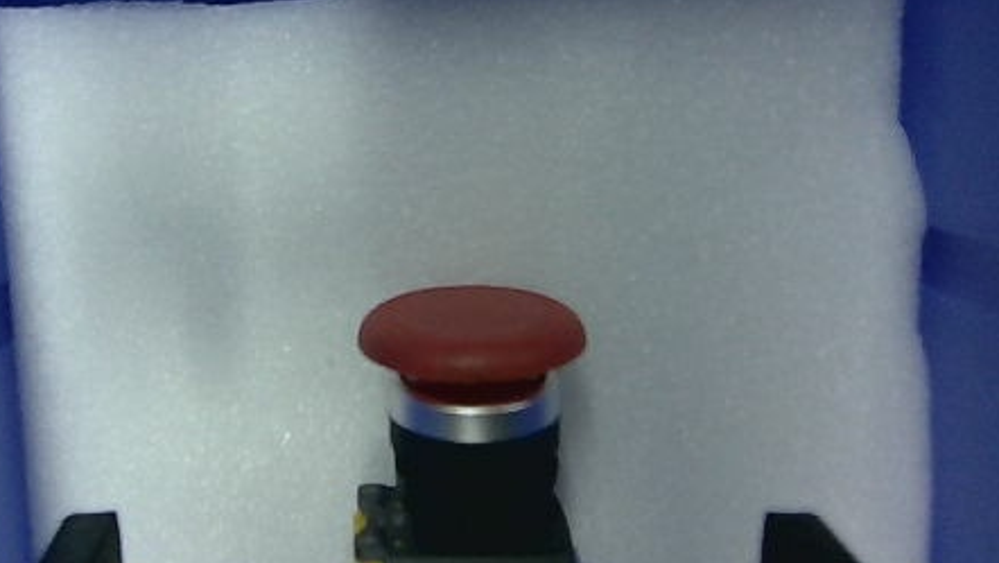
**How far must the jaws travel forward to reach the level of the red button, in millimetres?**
12mm ahead.

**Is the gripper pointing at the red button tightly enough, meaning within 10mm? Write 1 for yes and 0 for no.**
0

